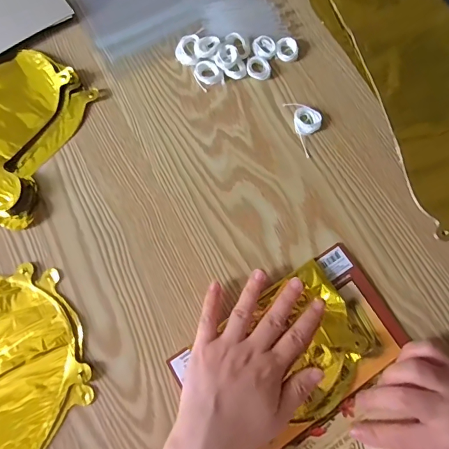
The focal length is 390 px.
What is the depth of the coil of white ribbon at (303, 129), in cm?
41.3
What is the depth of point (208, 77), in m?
0.425
